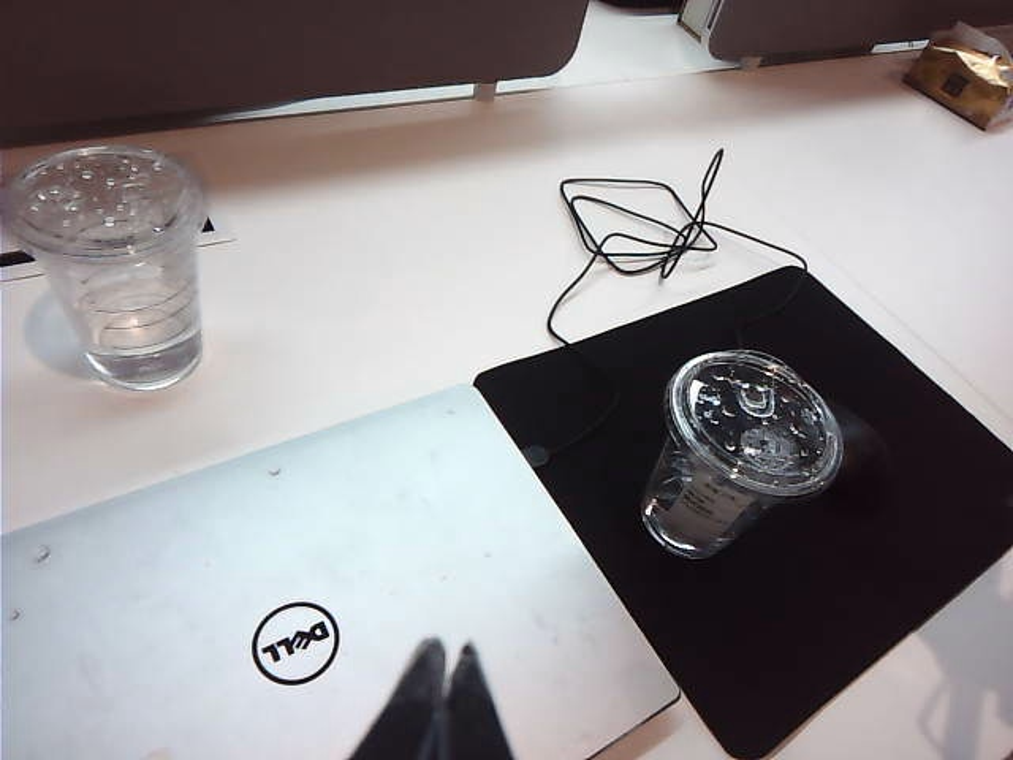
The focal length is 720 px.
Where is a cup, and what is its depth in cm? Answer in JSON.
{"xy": [754, 444], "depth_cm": 37.1}
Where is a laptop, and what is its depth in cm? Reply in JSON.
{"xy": [238, 608], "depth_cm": 35.7}
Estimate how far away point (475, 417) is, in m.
0.464
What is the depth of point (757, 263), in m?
0.673
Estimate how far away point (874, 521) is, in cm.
49.3
